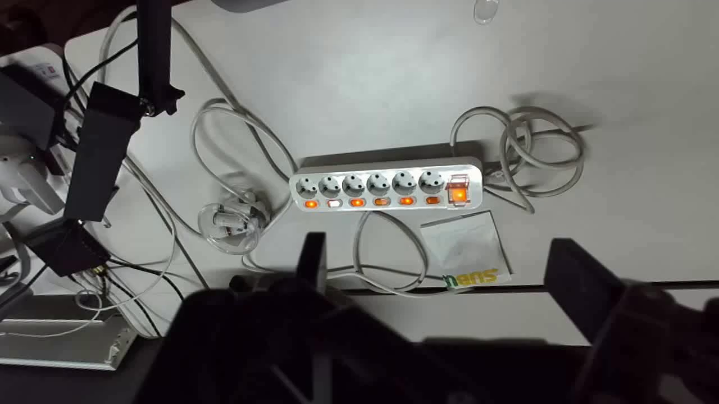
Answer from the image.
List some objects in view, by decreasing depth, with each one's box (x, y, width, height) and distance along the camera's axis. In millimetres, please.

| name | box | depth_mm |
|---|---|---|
| clear plastic lid | [198, 199, 63, 56] | 739 |
| white power cable | [97, 6, 39, 78] | 634 |
| white power strip | [289, 157, 194, 55] | 619 |
| white power cable | [449, 107, 136, 107] | 532 |

